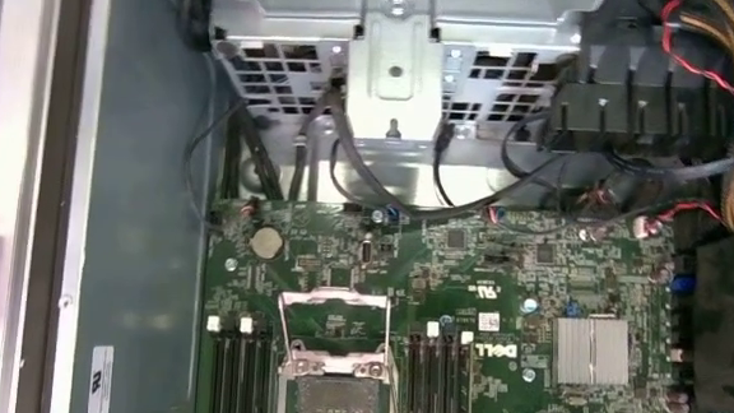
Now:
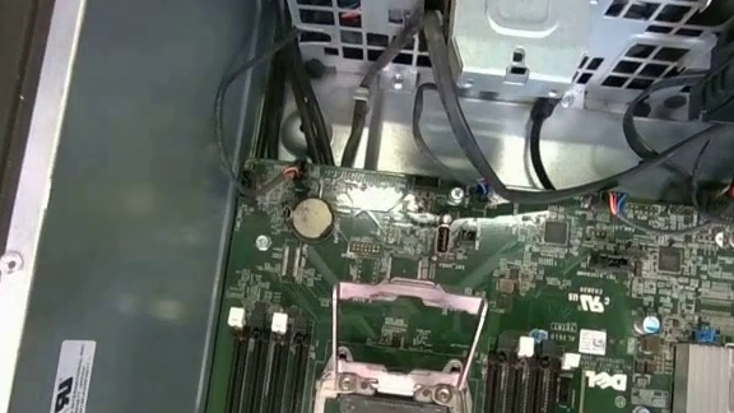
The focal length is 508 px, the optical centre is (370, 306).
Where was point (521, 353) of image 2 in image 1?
[430, 334]
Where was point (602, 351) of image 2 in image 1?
[496, 328]
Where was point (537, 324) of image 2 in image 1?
[445, 311]
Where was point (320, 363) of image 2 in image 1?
[281, 354]
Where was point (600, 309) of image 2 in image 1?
[494, 296]
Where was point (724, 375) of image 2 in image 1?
[585, 339]
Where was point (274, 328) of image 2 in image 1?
[242, 329]
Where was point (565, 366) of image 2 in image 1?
[463, 341]
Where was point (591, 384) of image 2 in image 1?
[490, 354]
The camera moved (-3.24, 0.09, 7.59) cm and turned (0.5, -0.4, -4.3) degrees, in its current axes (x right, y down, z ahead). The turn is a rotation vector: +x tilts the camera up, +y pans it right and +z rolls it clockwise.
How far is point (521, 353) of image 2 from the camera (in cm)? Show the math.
Match in image 1: (430, 334)
Lens distortion: small
Without the rotation = (430, 334) rotated by (-0.5, 0.4, 4.3) degrees = (431, 343)
Shift in x = 431 − 521 = -90 px
Pixels from centre = 431 − 370 = 61 px
Depth = (focal length × move right − pixels from centre × move ahead) / shift = (508 × (-3.24) − 61 × 7.59) / (-90) = (-1645.92 − 462.99) / (-90) = -2108.91 / (-90) = 23.4 cm
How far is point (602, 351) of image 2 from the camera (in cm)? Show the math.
Match in image 1: (496, 328)
Lens distortion: small
Without the rotation = (496, 328) rotated by (-0.5, 0.4, 4.3) degrees = (498, 342)
Shift in x = 498 − 602 = -104 px
Pixels from centre = 498 − 370 = 128 px
Depth = (focal length × move right − pixels from centre × move ahead) / shift = (508 × (-3.24) − 128 × 7.59) / (-104) = (-1645.92 − 971.52) / (-104) = -2617.44 / (-104) = 25.2 cm
